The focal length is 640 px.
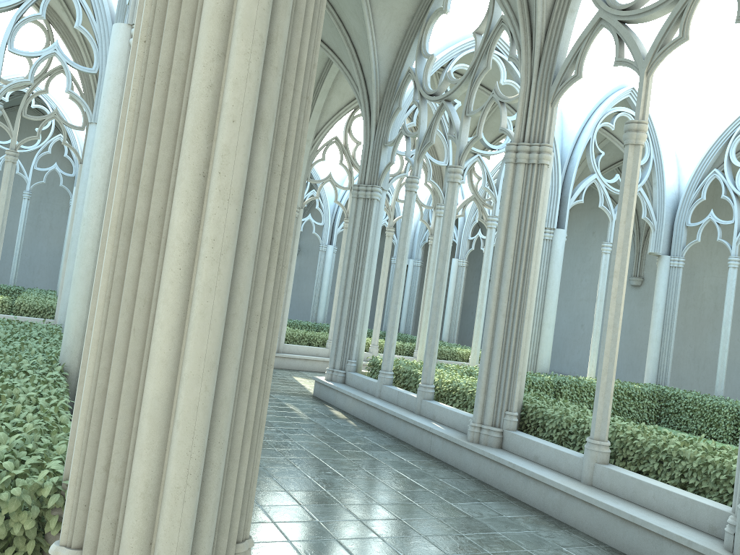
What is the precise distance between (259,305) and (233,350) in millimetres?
228

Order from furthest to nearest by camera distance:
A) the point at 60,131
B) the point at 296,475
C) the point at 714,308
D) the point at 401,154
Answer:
1. the point at 60,131
2. the point at 714,308
3. the point at 401,154
4. the point at 296,475

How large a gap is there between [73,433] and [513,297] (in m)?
5.92

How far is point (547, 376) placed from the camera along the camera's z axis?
43.9 feet

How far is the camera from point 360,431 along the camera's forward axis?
9.36 m

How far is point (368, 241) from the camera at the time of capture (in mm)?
11903

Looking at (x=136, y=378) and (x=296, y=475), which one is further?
(x=296, y=475)

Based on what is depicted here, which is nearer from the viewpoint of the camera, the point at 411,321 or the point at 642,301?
the point at 642,301

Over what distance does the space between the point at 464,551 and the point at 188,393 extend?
361cm

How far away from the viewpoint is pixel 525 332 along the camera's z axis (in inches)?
303

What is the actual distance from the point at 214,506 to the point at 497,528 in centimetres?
404

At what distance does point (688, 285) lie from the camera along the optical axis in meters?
20.1

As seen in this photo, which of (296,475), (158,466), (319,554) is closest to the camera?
(158,466)

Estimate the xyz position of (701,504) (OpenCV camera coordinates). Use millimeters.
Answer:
(2742, 1875, 5304)

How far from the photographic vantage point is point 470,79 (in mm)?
9590

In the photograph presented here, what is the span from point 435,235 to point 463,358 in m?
7.36

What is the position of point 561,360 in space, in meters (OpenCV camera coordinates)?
(7.33, 3.20, 24.56)

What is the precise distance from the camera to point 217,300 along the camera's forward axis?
2.25m

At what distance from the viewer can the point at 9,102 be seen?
78.4ft

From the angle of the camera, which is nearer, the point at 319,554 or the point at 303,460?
the point at 319,554

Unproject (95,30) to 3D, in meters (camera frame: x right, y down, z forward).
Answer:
(-4.29, -3.85, 9.99)

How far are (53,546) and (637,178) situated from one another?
6035 mm

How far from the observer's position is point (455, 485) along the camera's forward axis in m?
7.01
